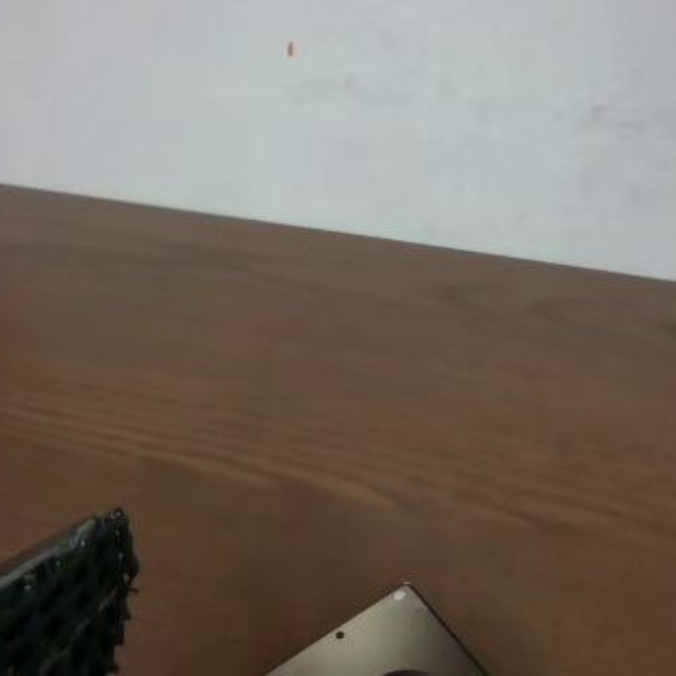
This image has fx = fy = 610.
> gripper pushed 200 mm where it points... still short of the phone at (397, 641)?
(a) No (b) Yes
a
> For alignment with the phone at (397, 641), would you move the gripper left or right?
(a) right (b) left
b
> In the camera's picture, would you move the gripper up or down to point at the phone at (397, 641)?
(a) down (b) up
a
